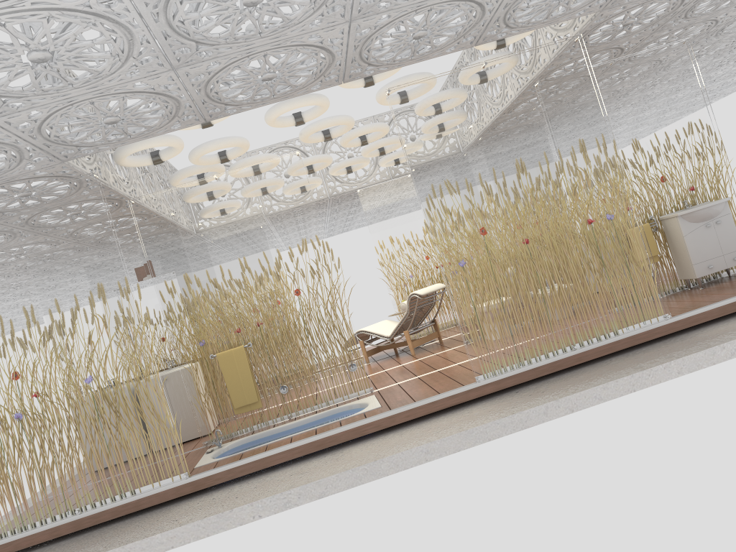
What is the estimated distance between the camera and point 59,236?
5.15 metres

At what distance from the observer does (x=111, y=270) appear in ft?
17.0

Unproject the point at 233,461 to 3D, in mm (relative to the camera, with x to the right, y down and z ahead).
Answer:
(-1114, 1537, 5295)

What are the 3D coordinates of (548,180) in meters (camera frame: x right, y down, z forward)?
(1.56, -0.82, 5.49)

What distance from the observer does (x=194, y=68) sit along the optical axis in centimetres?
427

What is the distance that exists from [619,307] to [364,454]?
2.53 m

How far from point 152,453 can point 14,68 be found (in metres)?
3.05

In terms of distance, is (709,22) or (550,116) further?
(709,22)

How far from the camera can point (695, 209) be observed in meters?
6.46

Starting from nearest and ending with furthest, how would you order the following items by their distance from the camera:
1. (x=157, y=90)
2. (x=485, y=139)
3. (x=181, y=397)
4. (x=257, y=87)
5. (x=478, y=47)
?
(x=157, y=90) < (x=257, y=87) < (x=485, y=139) < (x=478, y=47) < (x=181, y=397)

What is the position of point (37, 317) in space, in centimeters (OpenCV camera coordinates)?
(-265, 33, 511)

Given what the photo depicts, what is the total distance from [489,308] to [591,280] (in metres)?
0.93

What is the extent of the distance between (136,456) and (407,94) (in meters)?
3.73

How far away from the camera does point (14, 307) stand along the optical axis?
510 centimetres

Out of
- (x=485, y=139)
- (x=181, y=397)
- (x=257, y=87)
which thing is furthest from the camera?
(x=181, y=397)

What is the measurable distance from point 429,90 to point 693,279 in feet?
12.1

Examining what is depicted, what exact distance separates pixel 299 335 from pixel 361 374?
29.9 inches

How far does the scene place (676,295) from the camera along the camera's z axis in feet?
22.1

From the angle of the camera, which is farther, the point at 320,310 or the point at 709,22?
the point at 709,22

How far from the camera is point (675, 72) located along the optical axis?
6939 mm

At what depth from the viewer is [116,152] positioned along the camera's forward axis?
630 centimetres

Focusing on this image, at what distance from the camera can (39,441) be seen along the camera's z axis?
16.7 feet

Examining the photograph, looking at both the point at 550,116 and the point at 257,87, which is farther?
the point at 550,116
